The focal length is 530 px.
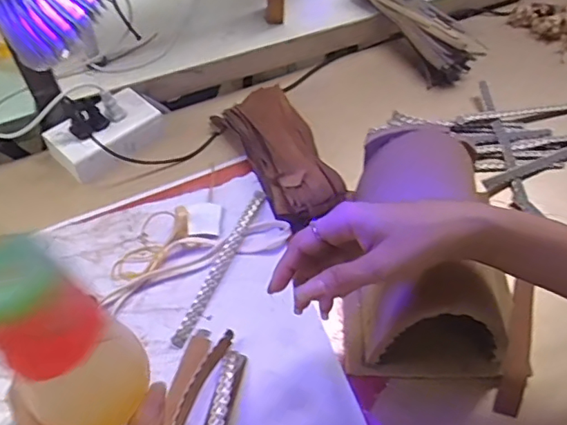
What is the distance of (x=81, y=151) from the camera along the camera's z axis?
58.3 cm

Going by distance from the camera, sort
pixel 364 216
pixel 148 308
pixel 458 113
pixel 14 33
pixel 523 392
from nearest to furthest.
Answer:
pixel 14 33 < pixel 364 216 < pixel 523 392 < pixel 148 308 < pixel 458 113

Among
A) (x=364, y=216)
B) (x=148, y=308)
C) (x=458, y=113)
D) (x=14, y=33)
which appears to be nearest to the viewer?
(x=14, y=33)

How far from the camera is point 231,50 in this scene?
0.715 m

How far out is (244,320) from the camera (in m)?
0.503

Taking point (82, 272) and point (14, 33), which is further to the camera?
point (82, 272)

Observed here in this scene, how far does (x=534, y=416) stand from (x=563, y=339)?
7.2 centimetres

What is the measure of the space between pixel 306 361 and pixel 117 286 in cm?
20.0

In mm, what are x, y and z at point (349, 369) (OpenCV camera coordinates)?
(59, 141, 470)

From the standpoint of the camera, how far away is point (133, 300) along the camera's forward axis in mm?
514

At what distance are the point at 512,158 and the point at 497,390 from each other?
28.4cm

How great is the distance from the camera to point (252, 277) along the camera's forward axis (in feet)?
1.732

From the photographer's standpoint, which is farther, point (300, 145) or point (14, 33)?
point (300, 145)

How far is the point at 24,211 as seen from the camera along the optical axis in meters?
0.589

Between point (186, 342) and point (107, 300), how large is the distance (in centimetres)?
9.2

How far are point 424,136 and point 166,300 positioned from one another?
11.59 inches

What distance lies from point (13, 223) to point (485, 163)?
54.0 cm

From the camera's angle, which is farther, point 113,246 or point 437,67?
point 437,67

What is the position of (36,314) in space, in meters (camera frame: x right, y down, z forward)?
(-0.115, 0.048, 0.244)

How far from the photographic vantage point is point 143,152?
63.2 cm

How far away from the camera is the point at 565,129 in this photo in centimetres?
63.9

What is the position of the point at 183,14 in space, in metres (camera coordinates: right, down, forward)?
(-0.146, -0.288, 0.765)

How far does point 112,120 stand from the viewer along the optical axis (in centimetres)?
61.5
